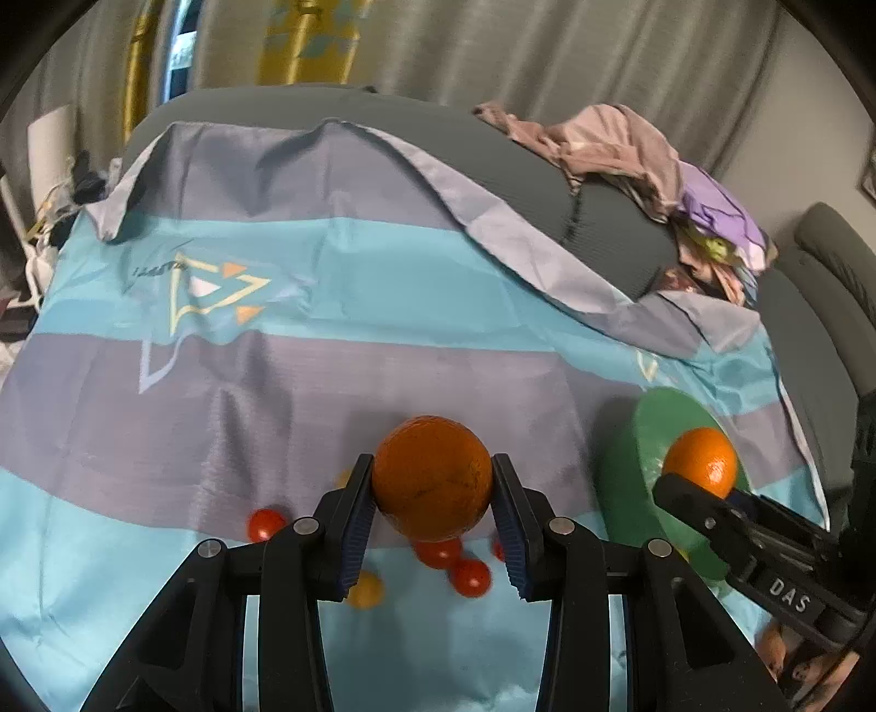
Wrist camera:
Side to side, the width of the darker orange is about 39 mm.
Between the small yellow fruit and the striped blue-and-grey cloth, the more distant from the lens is the striped blue-and-grey cloth.
